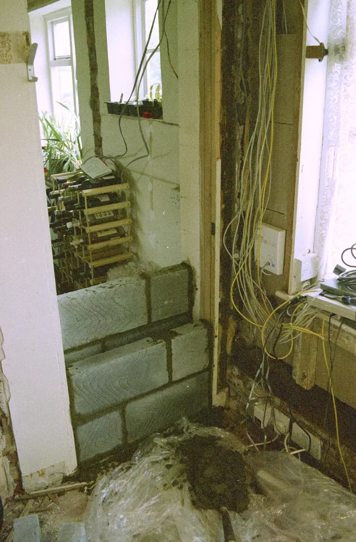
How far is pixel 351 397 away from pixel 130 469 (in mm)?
1045

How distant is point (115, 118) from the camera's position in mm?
3332

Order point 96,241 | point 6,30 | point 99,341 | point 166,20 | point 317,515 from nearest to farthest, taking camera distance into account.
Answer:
point 6,30, point 317,515, point 99,341, point 166,20, point 96,241

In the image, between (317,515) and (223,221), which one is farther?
(223,221)

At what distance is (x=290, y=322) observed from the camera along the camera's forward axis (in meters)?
2.08

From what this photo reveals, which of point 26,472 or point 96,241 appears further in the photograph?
point 96,241

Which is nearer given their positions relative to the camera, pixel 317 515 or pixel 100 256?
pixel 317 515

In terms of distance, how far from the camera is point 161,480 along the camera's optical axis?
201 cm

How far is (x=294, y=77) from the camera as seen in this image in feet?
6.10

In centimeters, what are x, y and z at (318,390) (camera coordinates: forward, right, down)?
(219, 67, 57)

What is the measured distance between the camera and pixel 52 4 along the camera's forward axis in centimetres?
435

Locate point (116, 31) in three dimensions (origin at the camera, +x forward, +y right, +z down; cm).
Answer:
(334, -45, -174)

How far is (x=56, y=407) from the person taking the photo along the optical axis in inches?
77.0

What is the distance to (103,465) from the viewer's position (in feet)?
7.07

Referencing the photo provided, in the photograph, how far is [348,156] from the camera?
1.84 meters

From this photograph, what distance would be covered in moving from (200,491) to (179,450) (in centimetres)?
26

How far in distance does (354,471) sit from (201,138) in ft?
5.22

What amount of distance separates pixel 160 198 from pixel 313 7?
1.49m

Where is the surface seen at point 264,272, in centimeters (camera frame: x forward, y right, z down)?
(223, 42, 1)

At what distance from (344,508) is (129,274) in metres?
1.97

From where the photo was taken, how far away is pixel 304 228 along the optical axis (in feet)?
6.73

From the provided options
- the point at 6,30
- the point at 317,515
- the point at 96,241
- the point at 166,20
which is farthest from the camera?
the point at 96,241

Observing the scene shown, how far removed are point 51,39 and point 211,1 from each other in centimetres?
399
